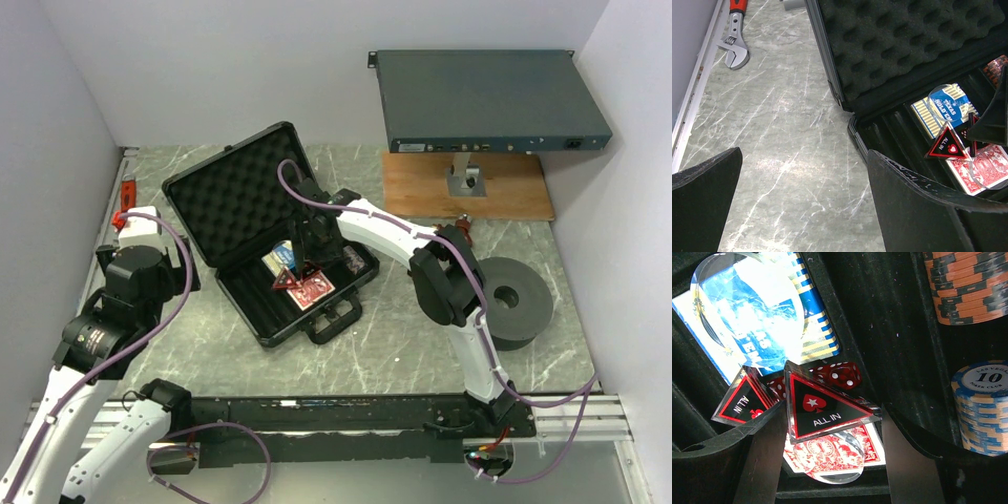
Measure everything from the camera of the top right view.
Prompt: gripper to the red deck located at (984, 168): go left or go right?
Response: right

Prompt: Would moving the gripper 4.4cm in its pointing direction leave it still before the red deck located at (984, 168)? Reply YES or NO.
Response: YES

